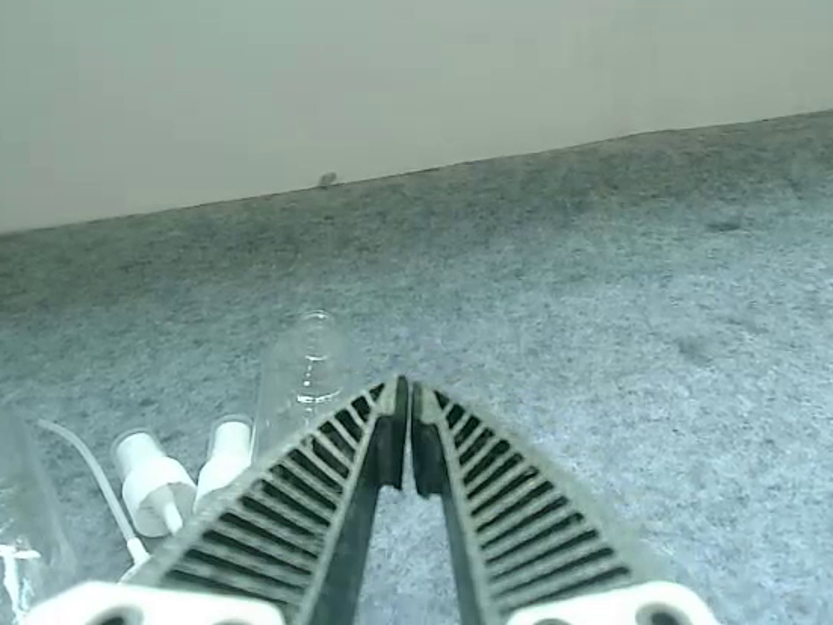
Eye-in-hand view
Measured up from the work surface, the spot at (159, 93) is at 7.6 cm.
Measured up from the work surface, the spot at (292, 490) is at 13.2 cm.
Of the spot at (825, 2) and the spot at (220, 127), the spot at (825, 2) is higher.
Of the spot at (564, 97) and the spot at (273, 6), the spot at (273, 6) is higher.
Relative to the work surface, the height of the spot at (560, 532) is 13.2 cm.
